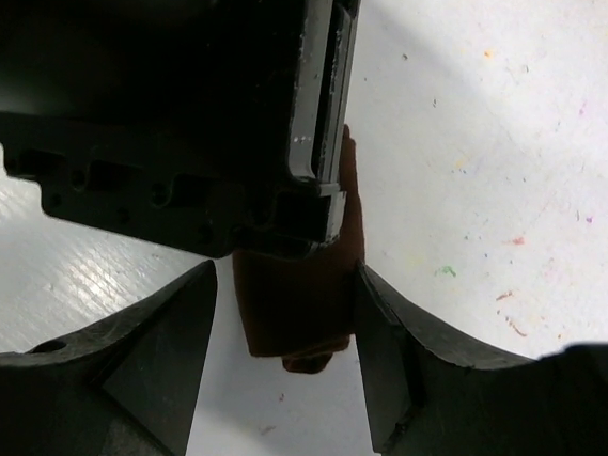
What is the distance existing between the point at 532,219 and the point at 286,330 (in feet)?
0.449

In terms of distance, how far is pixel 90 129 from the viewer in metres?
0.078

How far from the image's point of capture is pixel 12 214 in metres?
0.167

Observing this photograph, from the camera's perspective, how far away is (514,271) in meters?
0.203

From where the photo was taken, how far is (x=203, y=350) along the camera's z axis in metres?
0.130

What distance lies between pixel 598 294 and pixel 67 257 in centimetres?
24.8

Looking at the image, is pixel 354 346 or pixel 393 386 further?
pixel 354 346

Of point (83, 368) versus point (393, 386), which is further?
point (393, 386)

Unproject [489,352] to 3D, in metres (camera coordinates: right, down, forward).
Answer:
(0.032, 0.022, 0.073)

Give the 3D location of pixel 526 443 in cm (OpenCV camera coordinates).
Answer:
(2.2, 2.1, 4.2)

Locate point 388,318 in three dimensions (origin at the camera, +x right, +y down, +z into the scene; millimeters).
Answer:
(19, 20, 93)

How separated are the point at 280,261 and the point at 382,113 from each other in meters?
0.093

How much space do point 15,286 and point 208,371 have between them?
0.279 feet

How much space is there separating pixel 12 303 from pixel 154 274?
56mm

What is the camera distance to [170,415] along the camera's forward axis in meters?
0.098

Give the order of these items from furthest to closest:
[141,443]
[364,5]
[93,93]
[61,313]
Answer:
[364,5] → [61,313] → [141,443] → [93,93]

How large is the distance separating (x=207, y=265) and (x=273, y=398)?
0.076 metres

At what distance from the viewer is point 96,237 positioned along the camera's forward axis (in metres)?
0.172

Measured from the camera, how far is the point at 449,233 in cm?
19.8

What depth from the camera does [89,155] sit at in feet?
0.261

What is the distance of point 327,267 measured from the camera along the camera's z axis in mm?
149

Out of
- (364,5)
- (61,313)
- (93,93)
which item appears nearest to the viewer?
(93,93)

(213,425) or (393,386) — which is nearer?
(393,386)
